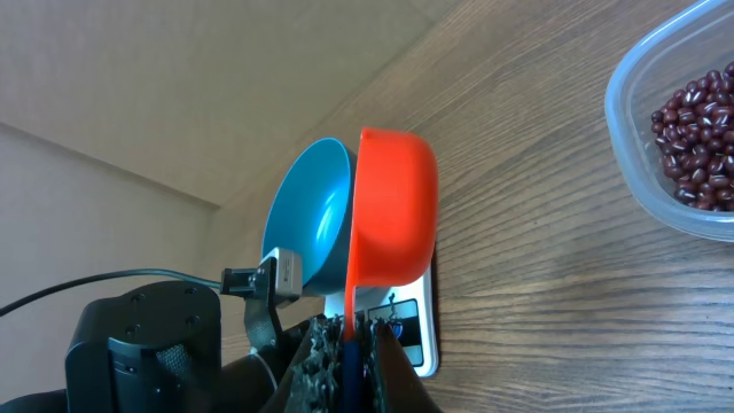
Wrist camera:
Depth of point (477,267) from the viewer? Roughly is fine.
31 centimetres
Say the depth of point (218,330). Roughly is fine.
20 centimetres
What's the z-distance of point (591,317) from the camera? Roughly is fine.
23 centimetres
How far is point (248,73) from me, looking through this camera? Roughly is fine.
61 centimetres
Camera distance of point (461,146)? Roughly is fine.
38 centimetres
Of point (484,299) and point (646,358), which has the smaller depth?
point (646,358)
